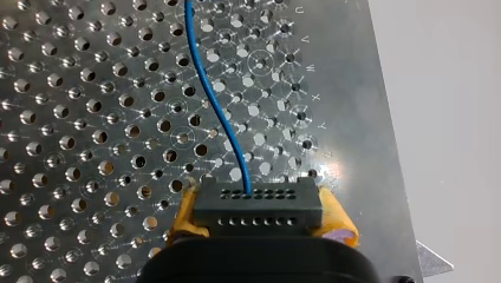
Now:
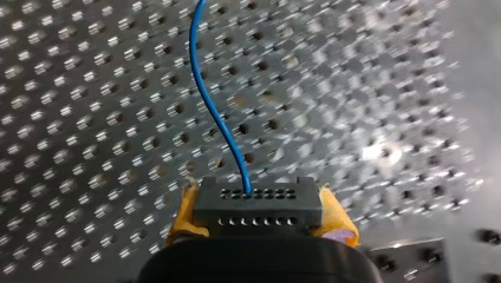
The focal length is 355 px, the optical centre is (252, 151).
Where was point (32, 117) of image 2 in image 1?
out of view
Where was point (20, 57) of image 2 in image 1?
out of view
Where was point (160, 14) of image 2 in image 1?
[20, 83]
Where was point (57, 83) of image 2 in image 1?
out of view
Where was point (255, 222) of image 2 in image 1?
moved
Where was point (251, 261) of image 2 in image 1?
on the gripper
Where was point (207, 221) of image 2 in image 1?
on the gripper
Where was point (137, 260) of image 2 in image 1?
out of view
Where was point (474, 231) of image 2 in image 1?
out of view
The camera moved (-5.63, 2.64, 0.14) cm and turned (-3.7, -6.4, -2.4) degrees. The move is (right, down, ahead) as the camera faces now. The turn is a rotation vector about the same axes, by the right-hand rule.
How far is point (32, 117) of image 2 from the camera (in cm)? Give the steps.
Match in image 1: out of view, so can't triangulate
Depth ≈ 23.5 cm
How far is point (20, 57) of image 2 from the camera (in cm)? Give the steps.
Match in image 1: out of view, so can't triangulate
Depth ≈ 23.3 cm
